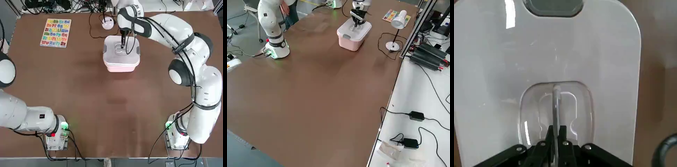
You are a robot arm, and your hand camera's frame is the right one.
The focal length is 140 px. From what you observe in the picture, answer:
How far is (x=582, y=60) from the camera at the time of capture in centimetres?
16.0

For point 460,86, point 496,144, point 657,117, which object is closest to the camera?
point 460,86

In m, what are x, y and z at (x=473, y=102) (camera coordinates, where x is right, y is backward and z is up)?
(-0.098, -0.141, -0.019)

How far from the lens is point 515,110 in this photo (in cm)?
15.7

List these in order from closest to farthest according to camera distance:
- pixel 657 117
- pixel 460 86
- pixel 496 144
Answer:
pixel 460 86, pixel 496 144, pixel 657 117

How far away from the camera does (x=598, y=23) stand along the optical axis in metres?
0.15

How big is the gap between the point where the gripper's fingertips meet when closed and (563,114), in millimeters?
22

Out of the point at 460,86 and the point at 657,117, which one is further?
the point at 657,117

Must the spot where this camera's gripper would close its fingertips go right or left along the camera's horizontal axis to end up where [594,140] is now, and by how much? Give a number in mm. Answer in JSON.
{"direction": "right", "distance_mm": 48}

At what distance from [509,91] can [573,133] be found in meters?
0.10

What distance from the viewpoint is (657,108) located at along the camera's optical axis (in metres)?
0.41

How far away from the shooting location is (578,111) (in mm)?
172

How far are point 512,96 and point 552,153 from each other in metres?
0.08

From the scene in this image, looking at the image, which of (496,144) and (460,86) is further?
(496,144)

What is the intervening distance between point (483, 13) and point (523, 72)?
6.9cm

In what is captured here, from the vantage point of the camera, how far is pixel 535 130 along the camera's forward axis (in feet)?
0.55

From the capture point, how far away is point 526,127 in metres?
0.17

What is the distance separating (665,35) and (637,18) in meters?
0.10

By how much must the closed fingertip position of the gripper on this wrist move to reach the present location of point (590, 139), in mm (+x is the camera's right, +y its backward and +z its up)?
(41, -27, -21)

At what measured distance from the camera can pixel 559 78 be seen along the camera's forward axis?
0.16m

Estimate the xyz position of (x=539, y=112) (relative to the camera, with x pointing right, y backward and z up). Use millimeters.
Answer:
(-32, -164, -34)

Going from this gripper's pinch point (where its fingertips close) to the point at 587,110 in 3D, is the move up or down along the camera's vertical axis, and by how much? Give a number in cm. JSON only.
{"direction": "up", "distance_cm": 2.0}

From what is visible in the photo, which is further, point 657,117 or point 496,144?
point 657,117

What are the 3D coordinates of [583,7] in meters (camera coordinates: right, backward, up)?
(0.020, -0.148, 0.085)

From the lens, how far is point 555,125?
0.479 feet

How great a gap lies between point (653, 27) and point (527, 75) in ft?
1.20

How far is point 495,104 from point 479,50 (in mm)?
59
